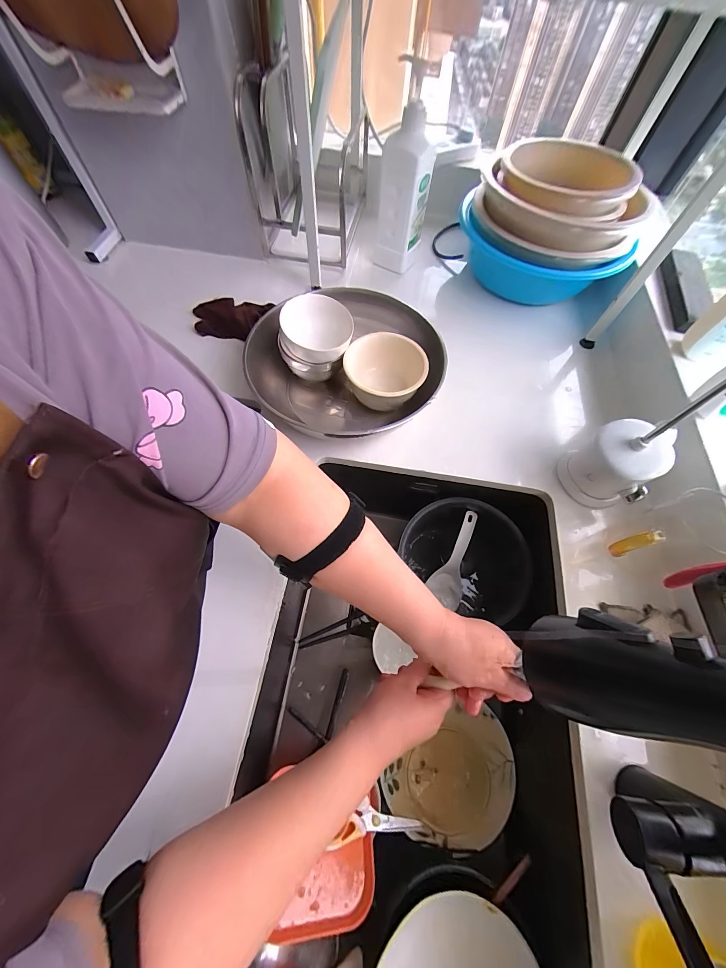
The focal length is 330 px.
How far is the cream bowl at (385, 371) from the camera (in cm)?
54.4
